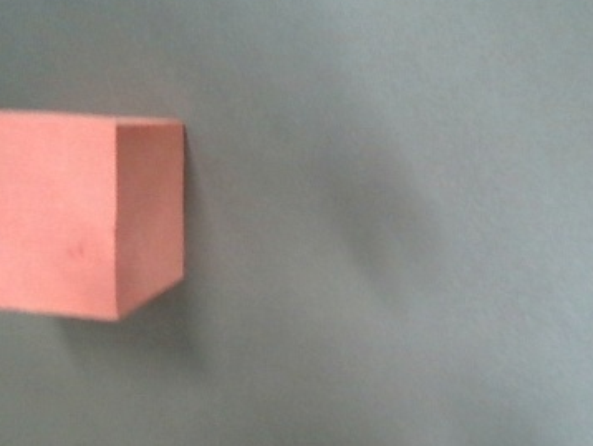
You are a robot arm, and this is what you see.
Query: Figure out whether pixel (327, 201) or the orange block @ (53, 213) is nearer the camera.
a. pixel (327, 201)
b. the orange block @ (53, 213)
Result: b
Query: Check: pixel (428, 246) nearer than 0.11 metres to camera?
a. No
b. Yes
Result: a
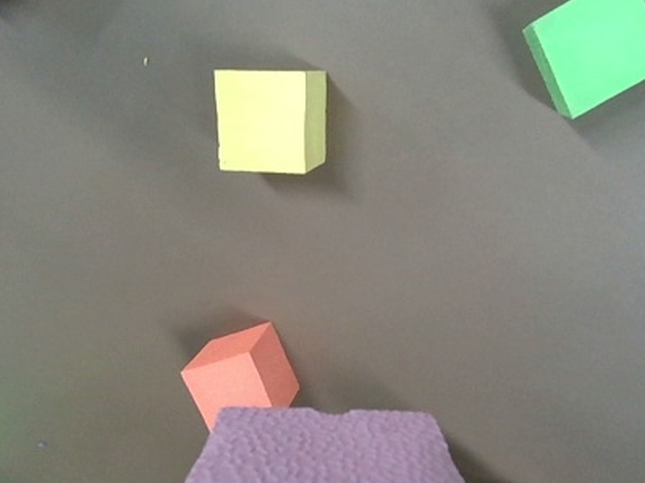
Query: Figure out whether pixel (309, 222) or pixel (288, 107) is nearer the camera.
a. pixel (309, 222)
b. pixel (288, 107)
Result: b
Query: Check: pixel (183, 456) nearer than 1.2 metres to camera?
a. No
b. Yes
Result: b
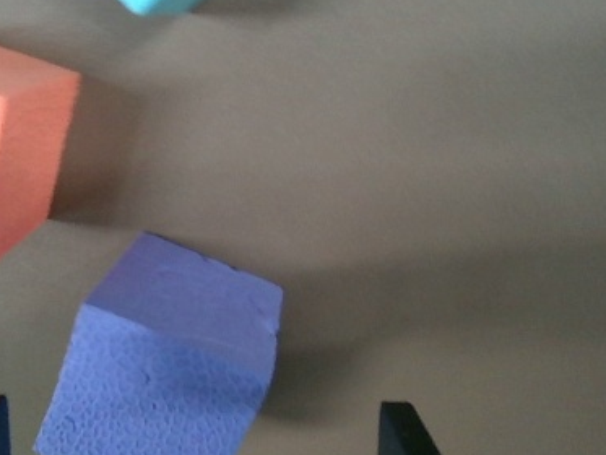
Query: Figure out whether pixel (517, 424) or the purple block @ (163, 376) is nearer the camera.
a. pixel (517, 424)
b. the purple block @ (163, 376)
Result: b
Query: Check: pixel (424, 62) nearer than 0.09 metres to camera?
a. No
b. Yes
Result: a
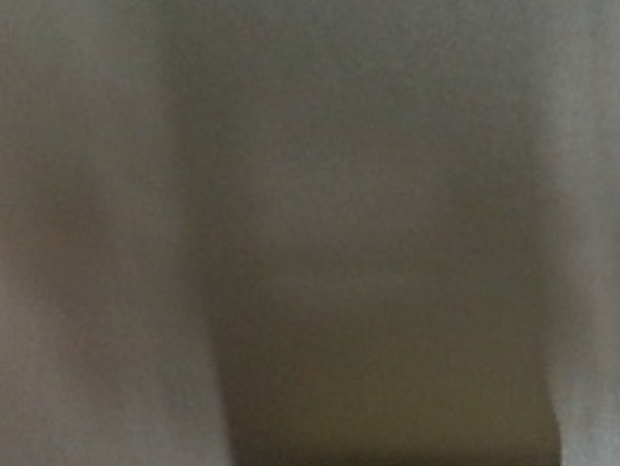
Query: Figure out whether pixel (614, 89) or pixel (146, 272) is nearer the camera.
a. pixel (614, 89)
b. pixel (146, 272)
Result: a
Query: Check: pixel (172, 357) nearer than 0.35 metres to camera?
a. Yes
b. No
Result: a
